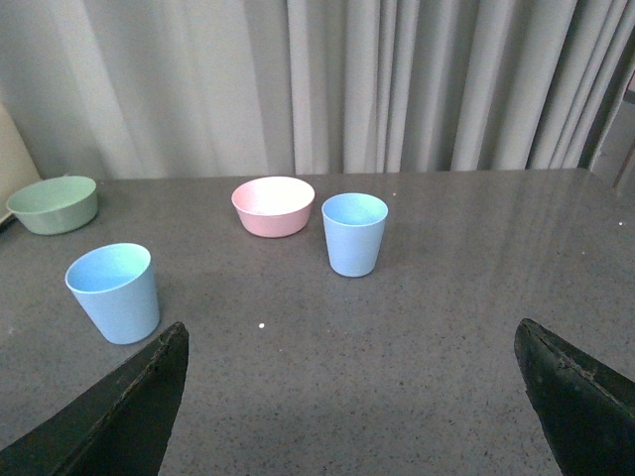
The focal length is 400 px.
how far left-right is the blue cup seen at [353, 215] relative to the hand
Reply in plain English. The TCP must translate sideways to align with the blue cup seen at [353, 215], by 3.6 cm right.
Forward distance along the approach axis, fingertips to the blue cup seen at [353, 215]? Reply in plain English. The forward distance from the fingertips along the tool axis to the blue cup seen at [353, 215] is 38.0 cm.
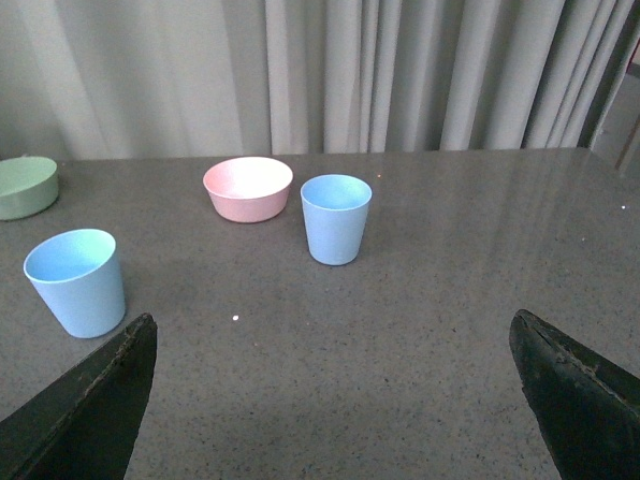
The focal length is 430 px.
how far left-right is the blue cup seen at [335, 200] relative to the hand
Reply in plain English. The TCP must translate sideways to align with the blue cup seen at [335, 200], by 3.7 cm right.
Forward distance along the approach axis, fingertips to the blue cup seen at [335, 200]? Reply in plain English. The forward distance from the fingertips along the tool axis to the blue cup seen at [335, 200] is 38.0 cm.
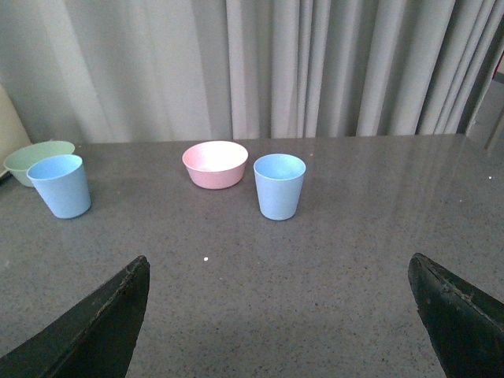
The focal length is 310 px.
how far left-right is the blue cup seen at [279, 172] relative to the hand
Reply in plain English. The TCP must translate sideways to align with the blue cup seen at [279, 172], by 3.4 cm right.
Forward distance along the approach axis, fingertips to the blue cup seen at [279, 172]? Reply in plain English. The forward distance from the fingertips along the tool axis to the blue cup seen at [279, 172] is 38.0 cm.
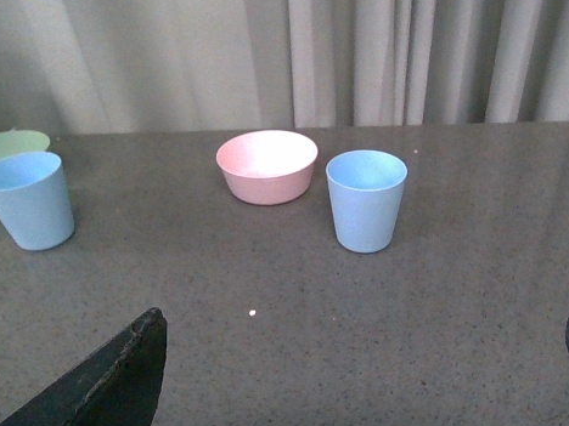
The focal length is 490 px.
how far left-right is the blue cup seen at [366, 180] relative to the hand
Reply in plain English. The TCP must translate sideways to align with the blue cup seen at [366, 180], by 3.4 cm right.
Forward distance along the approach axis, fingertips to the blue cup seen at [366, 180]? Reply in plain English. The forward distance from the fingertips along the tool axis to the blue cup seen at [366, 180] is 38.0 cm.
